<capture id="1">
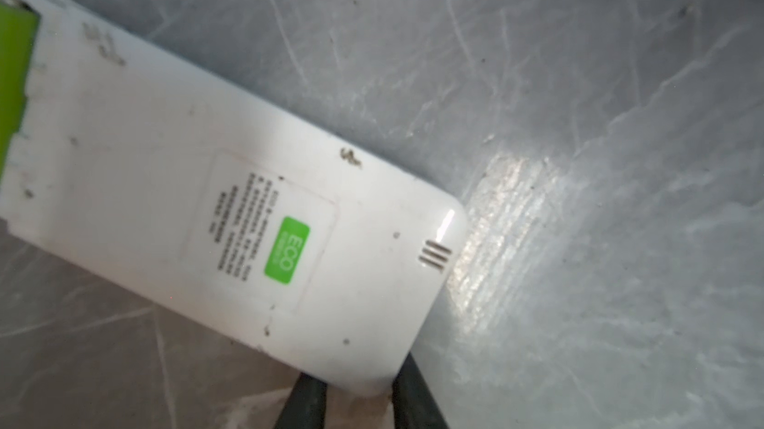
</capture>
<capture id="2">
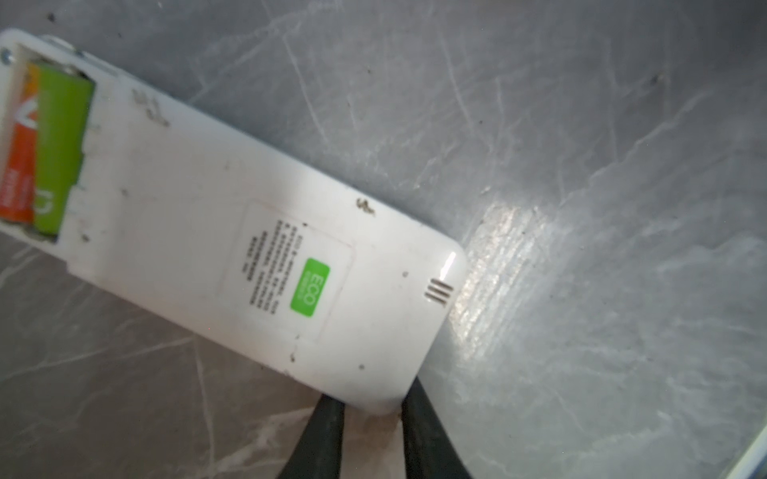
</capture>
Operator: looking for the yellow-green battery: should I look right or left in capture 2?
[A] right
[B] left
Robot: B
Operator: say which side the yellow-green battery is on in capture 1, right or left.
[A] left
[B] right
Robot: A
